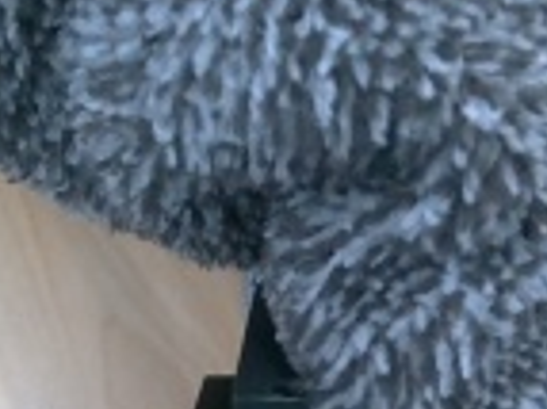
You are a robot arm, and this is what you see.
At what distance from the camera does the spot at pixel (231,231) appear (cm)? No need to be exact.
Approximately 8 cm
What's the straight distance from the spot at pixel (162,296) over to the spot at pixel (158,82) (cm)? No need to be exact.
Approximately 15 cm
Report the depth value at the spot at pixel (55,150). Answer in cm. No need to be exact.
Approximately 8 cm
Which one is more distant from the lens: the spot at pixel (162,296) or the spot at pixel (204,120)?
The spot at pixel (162,296)
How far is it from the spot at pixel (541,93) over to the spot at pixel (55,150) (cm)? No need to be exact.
Approximately 4 cm
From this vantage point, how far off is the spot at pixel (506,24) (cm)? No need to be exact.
Approximately 7 cm
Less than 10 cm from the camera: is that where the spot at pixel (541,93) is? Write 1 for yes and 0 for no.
1
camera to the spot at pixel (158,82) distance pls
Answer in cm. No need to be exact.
Approximately 7 cm
